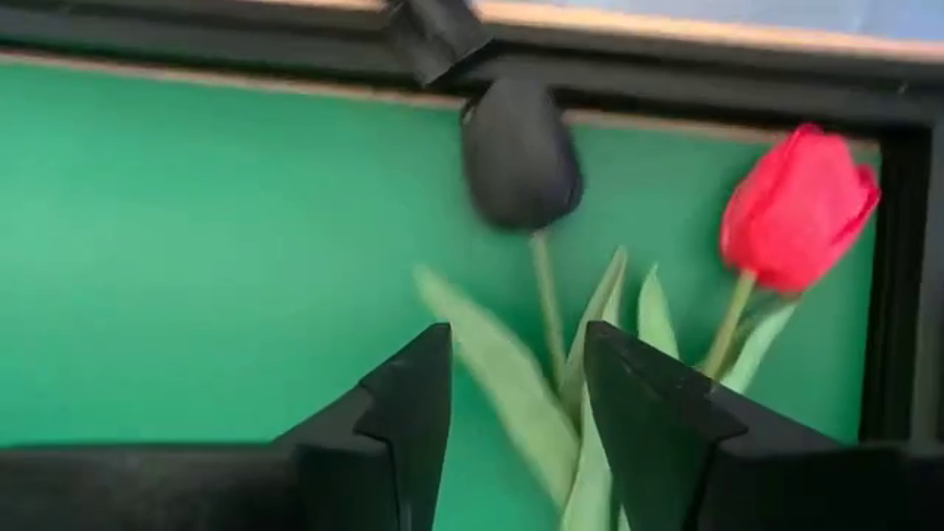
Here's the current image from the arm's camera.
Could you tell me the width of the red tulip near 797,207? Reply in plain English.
47 millimetres, roughly.
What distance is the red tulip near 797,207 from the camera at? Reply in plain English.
The depth is 138 millimetres.
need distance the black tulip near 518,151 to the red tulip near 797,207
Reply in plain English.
83 millimetres or so.
